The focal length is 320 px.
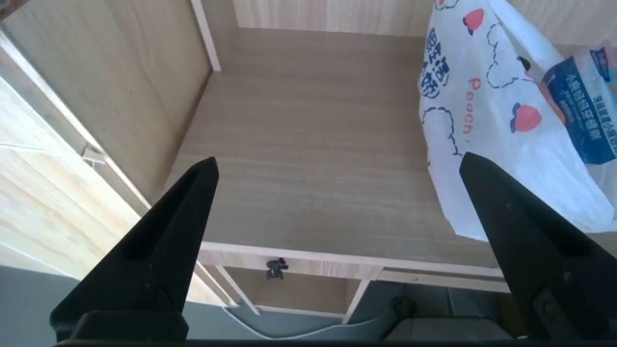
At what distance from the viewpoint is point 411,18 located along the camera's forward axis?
0.607 metres

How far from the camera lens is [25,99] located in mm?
263

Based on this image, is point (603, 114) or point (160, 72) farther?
point (160, 72)

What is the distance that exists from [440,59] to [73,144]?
0.430 meters

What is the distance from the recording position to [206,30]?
502mm

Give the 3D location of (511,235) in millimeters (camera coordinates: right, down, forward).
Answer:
(64, 18, 99)

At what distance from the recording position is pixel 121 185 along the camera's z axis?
39.3cm

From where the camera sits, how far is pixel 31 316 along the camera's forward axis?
103.0cm

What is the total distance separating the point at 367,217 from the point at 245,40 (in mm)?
432

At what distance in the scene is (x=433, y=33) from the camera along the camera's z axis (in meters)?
0.428

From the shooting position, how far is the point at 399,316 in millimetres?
980

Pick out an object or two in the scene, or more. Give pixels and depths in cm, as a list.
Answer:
- wooden counter (318, 106): 52.0 cm

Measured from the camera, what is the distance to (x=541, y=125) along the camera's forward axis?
11.66 inches

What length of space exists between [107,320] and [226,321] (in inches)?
40.58

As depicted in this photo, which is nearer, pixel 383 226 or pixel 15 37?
pixel 15 37

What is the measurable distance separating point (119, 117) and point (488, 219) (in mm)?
386

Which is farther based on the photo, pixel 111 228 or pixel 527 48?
pixel 111 228

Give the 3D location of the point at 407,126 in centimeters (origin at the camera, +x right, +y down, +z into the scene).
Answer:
(15.8, -8.1, 49.9)
